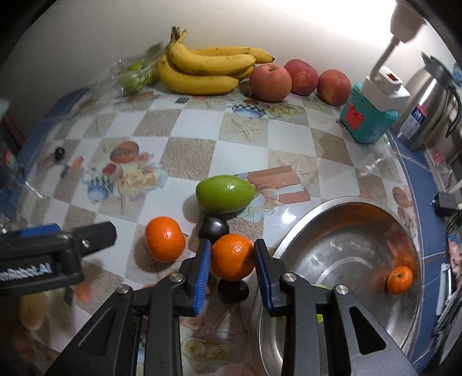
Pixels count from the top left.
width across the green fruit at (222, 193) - 1.4 inches
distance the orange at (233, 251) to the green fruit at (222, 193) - 2.1 inches
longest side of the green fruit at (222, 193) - 2.2 inches
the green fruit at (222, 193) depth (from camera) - 6.1 inches
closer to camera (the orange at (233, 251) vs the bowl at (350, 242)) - the orange
